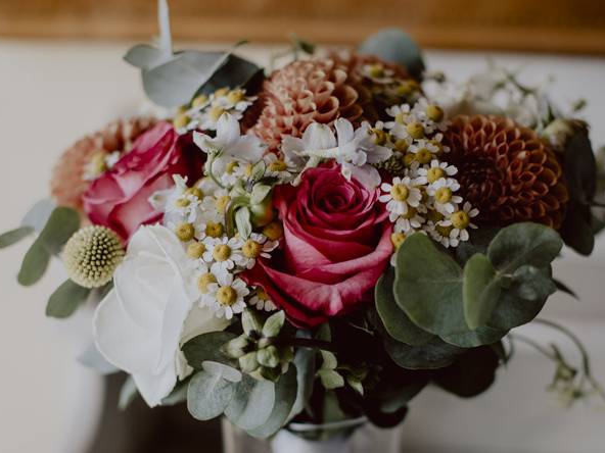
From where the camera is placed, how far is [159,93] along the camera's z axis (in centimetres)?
46

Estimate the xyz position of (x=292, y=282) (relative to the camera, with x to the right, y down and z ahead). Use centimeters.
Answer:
(0, 3, 34)

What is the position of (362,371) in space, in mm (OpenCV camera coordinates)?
(32, 79, 379)

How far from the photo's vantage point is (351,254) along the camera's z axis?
34cm

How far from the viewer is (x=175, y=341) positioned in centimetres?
35

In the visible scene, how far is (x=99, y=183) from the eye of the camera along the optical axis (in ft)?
1.36

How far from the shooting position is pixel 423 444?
0.77m

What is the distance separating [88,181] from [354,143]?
0.19m

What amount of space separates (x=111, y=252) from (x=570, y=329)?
20.6 inches

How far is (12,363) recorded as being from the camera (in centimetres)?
66

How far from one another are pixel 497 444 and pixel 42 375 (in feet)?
1.54

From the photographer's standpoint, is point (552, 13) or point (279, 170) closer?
point (279, 170)

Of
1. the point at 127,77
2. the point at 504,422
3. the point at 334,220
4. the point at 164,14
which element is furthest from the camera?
the point at 127,77

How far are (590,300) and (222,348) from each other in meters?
0.54

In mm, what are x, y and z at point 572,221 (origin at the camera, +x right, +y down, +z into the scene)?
(170, -3, 441)

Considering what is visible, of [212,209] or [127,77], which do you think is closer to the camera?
[212,209]

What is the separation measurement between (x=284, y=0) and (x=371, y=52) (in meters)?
0.33

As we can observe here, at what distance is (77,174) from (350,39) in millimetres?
497

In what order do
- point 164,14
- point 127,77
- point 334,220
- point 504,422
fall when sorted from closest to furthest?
1. point 334,220
2. point 164,14
3. point 504,422
4. point 127,77

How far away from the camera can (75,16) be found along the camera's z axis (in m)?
0.90

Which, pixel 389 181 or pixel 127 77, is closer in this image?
pixel 389 181

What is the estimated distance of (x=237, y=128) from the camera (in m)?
0.36

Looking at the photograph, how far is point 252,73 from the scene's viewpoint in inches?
17.2
